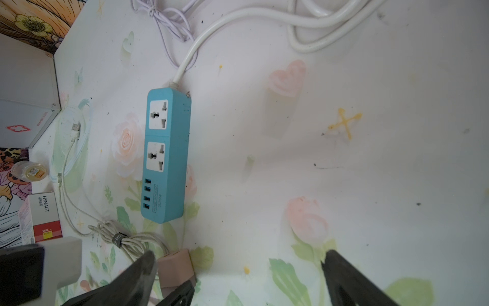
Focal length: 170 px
| the blue power strip - width | 2.2 inches |
| the blue power strip z-depth | 8.2 inches |
